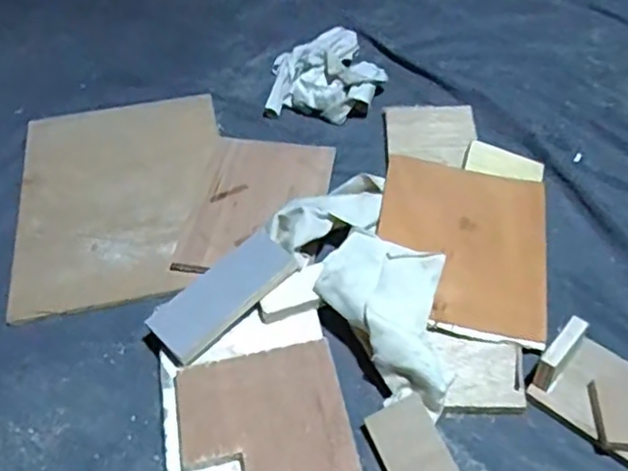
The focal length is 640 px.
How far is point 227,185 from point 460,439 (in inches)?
14.79

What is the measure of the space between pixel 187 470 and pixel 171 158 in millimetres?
393

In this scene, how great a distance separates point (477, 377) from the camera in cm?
58.4

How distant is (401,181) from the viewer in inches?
27.41

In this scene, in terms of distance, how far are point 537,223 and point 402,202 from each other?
142 mm

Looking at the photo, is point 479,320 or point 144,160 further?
point 144,160

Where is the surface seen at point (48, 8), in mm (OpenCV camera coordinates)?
(-445, -380, 1075)

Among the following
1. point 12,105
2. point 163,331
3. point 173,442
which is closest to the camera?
point 173,442

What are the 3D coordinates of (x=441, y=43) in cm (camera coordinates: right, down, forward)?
(18.8, -28.3, 94.2)

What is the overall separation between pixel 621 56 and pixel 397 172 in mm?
436

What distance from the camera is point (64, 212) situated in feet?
2.415

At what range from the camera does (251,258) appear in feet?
2.100

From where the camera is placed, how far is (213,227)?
70.7 centimetres

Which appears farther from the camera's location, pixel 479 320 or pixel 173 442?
pixel 479 320

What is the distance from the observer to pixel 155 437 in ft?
1.869

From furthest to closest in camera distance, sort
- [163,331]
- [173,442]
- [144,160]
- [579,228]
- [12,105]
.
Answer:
[12,105] > [144,160] > [579,228] > [163,331] > [173,442]

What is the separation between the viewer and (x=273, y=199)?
73.5cm

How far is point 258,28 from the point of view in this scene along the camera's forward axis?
0.985m

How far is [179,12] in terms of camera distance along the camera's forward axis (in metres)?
1.051

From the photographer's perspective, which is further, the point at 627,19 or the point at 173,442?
the point at 627,19

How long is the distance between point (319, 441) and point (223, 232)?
0.265 m

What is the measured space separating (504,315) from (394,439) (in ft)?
0.543

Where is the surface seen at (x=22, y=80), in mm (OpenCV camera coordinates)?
(-416, -222, 916)
